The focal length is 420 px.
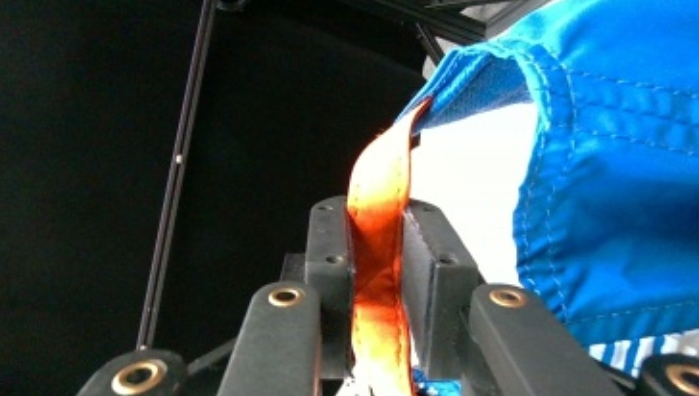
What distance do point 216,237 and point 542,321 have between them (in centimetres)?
128.9

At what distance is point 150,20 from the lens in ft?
4.229

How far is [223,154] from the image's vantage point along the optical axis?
1329mm

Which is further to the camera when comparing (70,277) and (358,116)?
(358,116)

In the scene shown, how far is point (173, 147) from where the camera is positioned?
124.8 cm

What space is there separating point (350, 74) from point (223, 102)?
512mm

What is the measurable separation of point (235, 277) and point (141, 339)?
305 mm

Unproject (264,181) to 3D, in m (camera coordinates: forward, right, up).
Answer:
(1.376, -0.284, 0.054)

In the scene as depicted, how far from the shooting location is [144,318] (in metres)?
1.129

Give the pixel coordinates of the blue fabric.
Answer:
(632, 168)

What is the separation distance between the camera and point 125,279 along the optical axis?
1146mm

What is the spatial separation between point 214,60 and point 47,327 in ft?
3.032

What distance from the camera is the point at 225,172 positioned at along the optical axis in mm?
1321

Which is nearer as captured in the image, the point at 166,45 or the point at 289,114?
the point at 166,45

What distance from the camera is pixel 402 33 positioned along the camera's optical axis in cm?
176.5

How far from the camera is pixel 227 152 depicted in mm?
1335

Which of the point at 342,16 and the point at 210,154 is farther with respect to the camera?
the point at 342,16

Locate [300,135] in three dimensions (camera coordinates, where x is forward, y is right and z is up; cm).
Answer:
(146.5, -17.4, 21.9)
